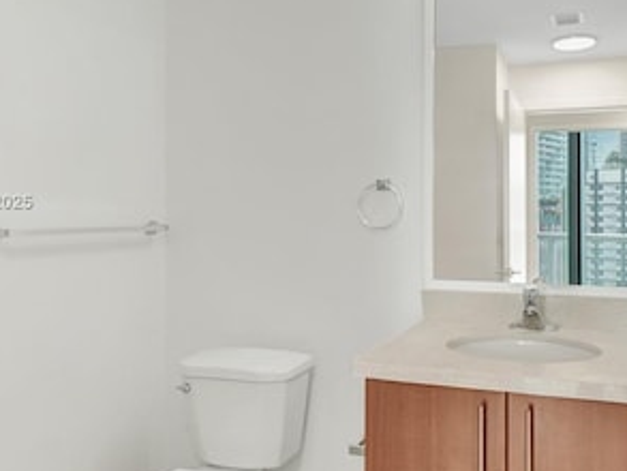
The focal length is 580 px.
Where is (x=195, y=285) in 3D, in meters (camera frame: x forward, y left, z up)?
(2.36, 0.41, -0.18)

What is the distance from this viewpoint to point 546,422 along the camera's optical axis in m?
1.24

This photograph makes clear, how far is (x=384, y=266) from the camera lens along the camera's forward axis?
1996mm

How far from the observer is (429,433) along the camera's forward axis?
1.38 m

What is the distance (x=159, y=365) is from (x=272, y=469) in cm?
63

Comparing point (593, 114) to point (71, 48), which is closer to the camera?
point (593, 114)

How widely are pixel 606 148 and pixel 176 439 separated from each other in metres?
1.89

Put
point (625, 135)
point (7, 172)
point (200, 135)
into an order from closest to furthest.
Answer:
point (625, 135) → point (7, 172) → point (200, 135)

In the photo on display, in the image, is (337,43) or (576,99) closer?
(576,99)

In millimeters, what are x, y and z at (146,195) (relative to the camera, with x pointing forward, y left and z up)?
(2347, 585, 153)

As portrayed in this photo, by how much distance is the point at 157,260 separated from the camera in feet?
7.88

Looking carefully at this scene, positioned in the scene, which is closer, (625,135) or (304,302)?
(625,135)

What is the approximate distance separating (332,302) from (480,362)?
0.80 metres

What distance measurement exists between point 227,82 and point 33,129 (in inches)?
25.3

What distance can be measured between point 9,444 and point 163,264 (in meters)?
0.75

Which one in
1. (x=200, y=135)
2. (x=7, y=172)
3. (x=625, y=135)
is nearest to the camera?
(x=625, y=135)

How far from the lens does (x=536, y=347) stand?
5.35 feet

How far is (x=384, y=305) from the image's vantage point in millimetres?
1999

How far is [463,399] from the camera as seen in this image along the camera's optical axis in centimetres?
133

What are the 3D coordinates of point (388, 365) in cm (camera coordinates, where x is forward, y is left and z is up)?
(141, -19, -31)

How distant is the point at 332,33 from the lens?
205 cm

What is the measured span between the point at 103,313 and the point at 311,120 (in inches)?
37.8

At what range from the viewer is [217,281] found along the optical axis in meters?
2.31
